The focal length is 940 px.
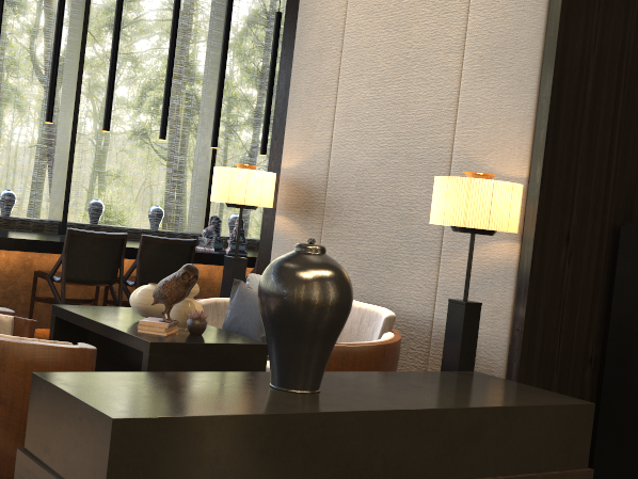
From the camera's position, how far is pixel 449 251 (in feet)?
15.2

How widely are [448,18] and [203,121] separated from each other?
4877mm

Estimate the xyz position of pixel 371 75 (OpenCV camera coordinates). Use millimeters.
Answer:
(286, -898, 5188)

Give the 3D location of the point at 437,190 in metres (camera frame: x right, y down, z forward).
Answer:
(0.51, -0.21, 4.10)

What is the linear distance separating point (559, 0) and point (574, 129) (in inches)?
22.4

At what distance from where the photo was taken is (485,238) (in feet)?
14.6

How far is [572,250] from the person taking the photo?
437 cm

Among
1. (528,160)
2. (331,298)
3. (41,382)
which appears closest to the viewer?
(41,382)

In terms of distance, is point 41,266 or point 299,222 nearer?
point 299,222

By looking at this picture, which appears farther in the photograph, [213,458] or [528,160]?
[528,160]

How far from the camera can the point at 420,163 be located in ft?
15.9

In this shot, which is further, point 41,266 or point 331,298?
point 41,266

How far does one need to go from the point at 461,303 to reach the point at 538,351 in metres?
0.46

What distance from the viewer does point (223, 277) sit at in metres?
5.65

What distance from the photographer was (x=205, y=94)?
30.4 feet

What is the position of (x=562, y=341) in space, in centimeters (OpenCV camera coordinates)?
(110, 46, 439)

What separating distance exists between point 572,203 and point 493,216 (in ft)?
1.82

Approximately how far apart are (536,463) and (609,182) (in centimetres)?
164

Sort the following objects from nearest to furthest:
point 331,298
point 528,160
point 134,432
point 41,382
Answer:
point 134,432, point 41,382, point 331,298, point 528,160

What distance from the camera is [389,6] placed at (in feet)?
16.8

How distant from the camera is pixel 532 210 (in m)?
4.24

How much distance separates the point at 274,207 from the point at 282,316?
2.91 meters

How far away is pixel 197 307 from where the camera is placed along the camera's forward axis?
13.6 feet
